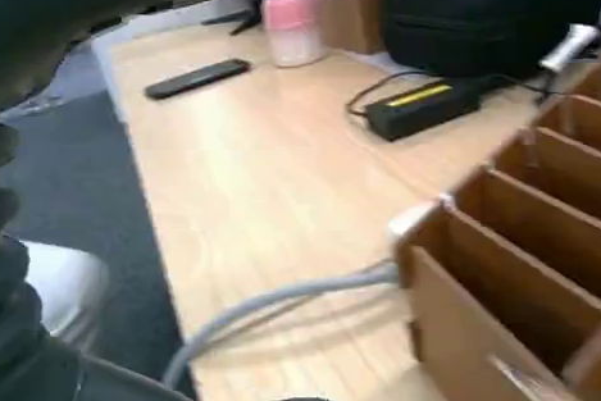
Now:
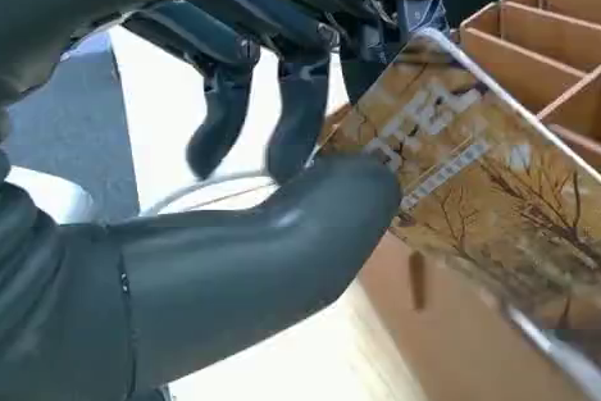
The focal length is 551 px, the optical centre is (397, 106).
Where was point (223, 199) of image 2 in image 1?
[272, 342]
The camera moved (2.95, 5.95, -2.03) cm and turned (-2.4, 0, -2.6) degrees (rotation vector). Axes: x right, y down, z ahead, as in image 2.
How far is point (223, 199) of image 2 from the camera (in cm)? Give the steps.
Same point in image 1: (272, 342)
Lens distortion: small
Corrected for the turn = (272, 342) rotated by (2.4, 0, 2.6) degrees = (264, 309)
Disparity in y = 309 - 199 = 110 px
Pixels from centre = 309 - 106 = 203 px
Depth = (focal length * move down - pixels from centre * move ahead) / disparity = (551 * 5.95 - 203 * (-2.03)) / 110 = (3278.45 - (-412.09)) / 110 = 3690.54 / 110 = 33.6 cm
